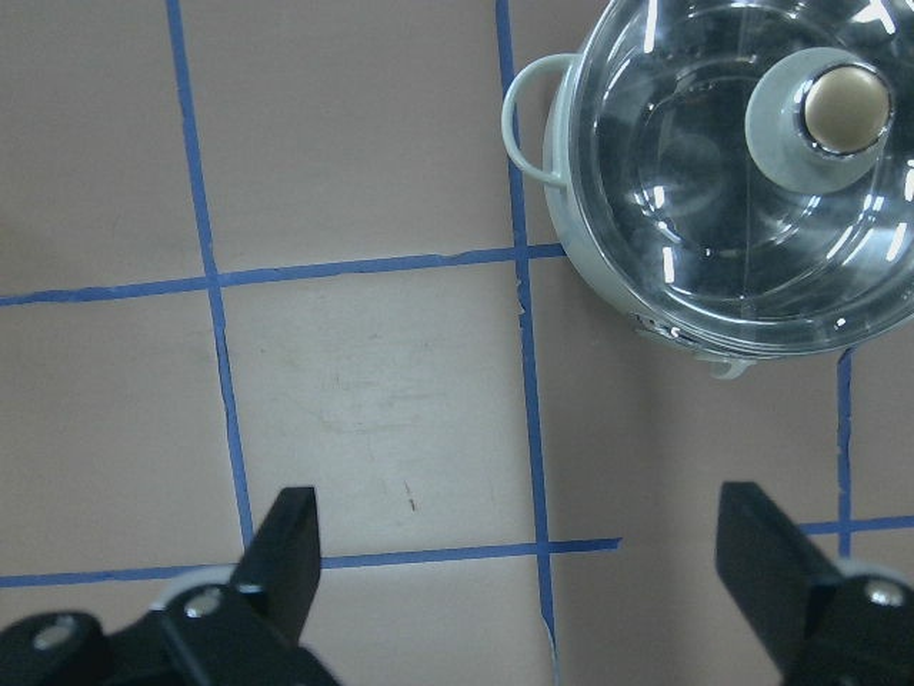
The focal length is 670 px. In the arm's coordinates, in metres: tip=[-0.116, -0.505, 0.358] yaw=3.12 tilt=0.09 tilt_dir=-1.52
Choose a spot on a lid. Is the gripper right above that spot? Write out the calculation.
Lid: pixel (721, 232)
Spot straight below the gripper: (497, 336)
Error right in the image ≈ 0.152 m
Error up in the image ≈ 0.075 m
Image right, in the arm's axes = (cos(yaw), sin(yaw)) = (cos(3.12), sin(3.12)) = (-1.000, 0.022)
Image up, in the arm's axes = (-sin(yaw), cos(yaw)) = (-0.022, -1.000)
Move = error right × image right + error up × image up = 0.152 × (-1.000, 0.022) + 0.075 × (-0.022, -1.000) = (-0.154, -0.072) m
Goal = tip + move = (-0.116, -0.505) + (-0.154, -0.072) = (-0.270, -0.577) m
Length of the move = √((-0.154)² + (-0.072)²) = 0.170 m
Lined up (within 0.02 m)? 0.170 ≥ 0.02, so no
